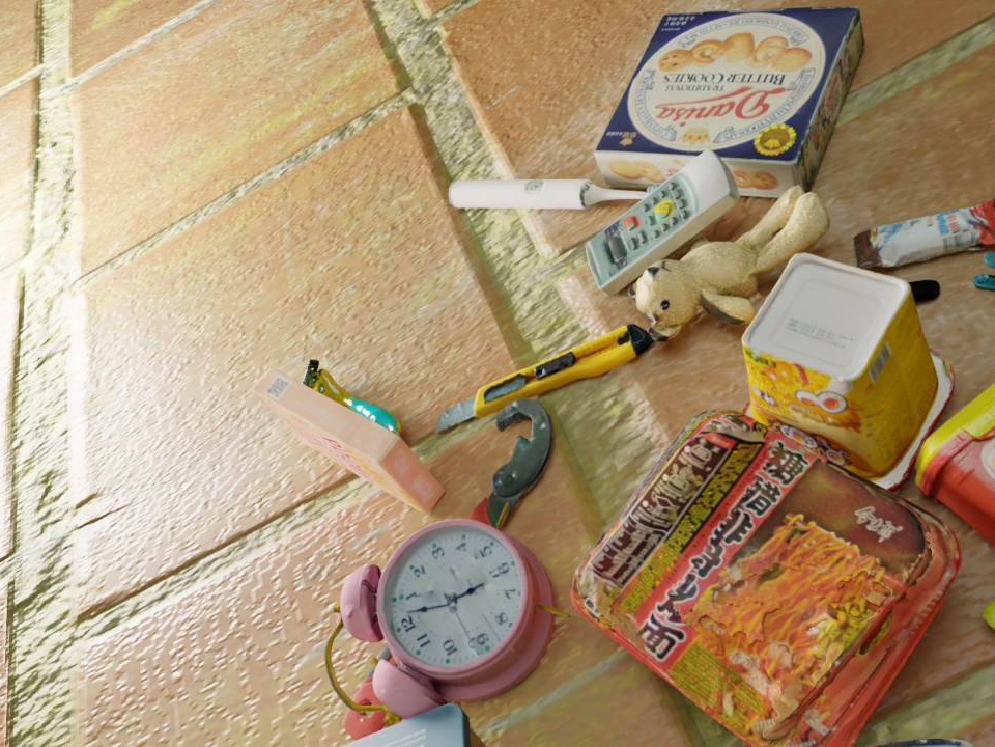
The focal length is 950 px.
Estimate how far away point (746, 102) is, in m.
0.794
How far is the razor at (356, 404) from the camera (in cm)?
79.8
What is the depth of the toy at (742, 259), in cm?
71.0
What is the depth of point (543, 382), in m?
0.742
